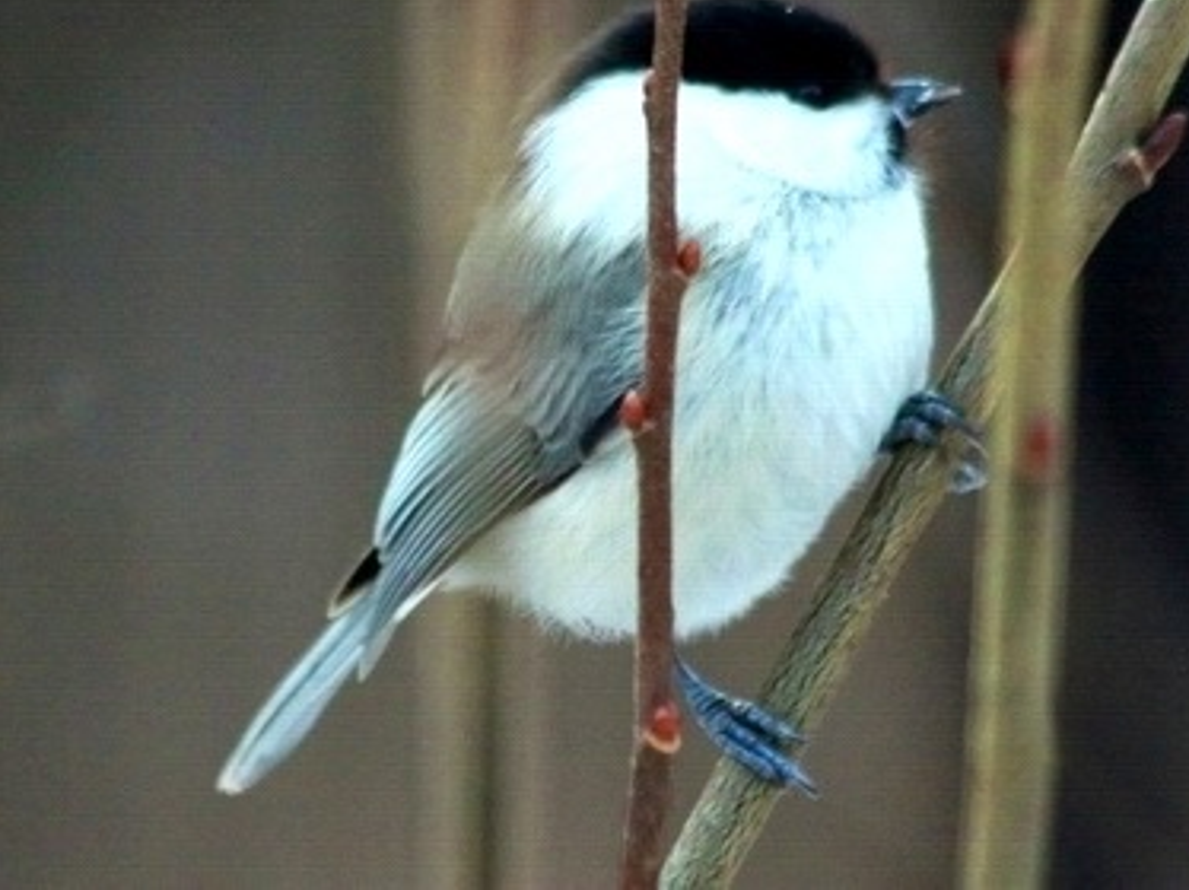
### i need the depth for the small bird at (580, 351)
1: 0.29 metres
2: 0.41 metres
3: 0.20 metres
2: 0.41 metres

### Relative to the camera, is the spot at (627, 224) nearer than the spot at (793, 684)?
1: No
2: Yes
1: No

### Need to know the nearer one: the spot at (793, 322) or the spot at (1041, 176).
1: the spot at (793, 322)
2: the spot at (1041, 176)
2: the spot at (1041, 176)

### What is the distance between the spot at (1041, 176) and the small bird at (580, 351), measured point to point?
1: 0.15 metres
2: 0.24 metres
1: 0.15 metres

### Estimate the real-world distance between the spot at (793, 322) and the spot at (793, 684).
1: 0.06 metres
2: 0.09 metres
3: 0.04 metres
1: 0.06 metres

